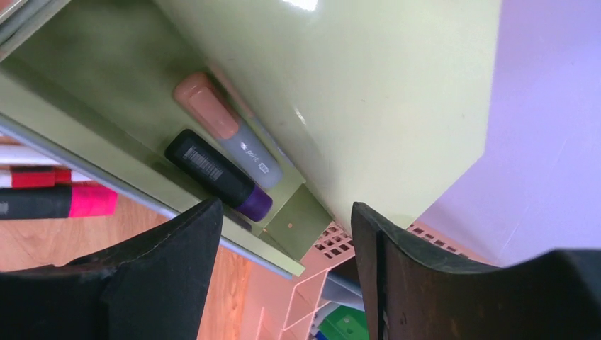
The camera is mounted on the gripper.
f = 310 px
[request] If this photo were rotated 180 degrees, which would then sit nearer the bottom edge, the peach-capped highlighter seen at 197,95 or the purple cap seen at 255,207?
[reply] the peach-capped highlighter
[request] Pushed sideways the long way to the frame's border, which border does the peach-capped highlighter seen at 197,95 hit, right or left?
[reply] right
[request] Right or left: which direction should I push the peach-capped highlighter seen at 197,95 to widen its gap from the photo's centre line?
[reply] left
